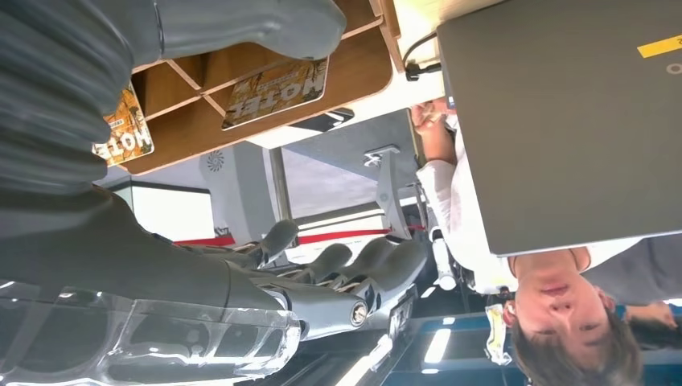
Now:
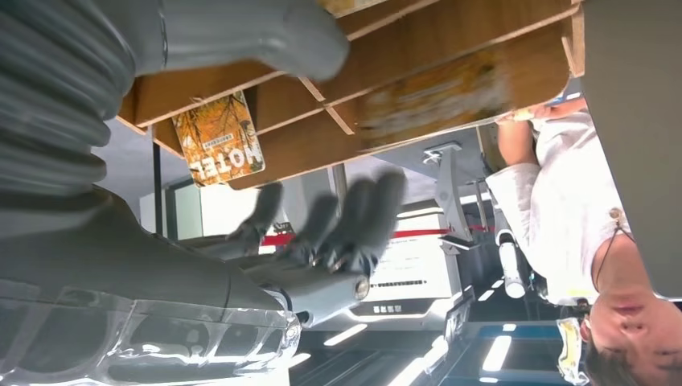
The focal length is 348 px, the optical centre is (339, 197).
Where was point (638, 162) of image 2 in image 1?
[485, 149]
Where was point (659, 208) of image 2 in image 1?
[498, 185]
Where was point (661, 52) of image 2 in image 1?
[503, 62]
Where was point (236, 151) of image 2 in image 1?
[127, 135]
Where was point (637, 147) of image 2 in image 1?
[485, 137]
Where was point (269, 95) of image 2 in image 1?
[154, 83]
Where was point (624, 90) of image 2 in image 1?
[478, 91]
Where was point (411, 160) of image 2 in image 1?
[352, 163]
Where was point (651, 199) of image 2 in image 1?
[493, 178]
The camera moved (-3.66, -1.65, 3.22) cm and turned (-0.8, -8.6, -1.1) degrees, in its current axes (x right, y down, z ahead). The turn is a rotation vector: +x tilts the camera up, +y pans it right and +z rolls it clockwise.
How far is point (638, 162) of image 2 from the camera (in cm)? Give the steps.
In image 1: (485, 149)
Lens distortion: small
With the camera's turn undone = (485, 149) rotated by (0.8, 8.6, 1.1) degrees = (553, 144)
Disparity in x = 553 - 638 = -85 px
Pixels from centre = 553 - 339 = 214 px
Depth = (focal length · move right - pixels from centre · move ahead) / disparity = (348 · (-3.66) - 214 · 3.22) / (-85) = (-1273.68 - 689.08) / (-85) = -1962.76 / (-85) = 23.1 cm
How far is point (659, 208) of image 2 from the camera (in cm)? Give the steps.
In image 1: (498, 185)
Lens distortion: small
With the camera's turn undone = (498, 185) rotated by (0.8, 8.6, 1.1) degrees = (567, 183)
Disparity in x = 567 - 659 = -92 px
Pixels from centre = 567 - 339 = 228 px
Depth = (focal length · move right - pixels from centre · move ahead) / disparity = (348 · (-3.66) - 228 · 3.22) / (-92) = (-1273.68 - 734.16) / (-92) = -2007.84 / (-92) = 21.8 cm
